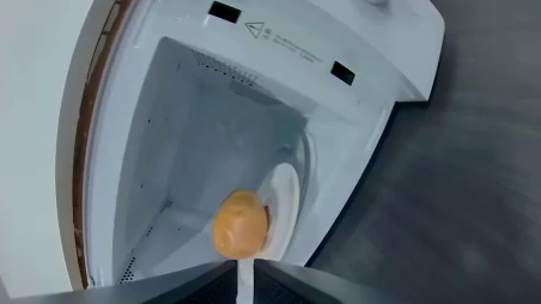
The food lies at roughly 191 millimeters from the camera.
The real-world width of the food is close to 65 millimeters.
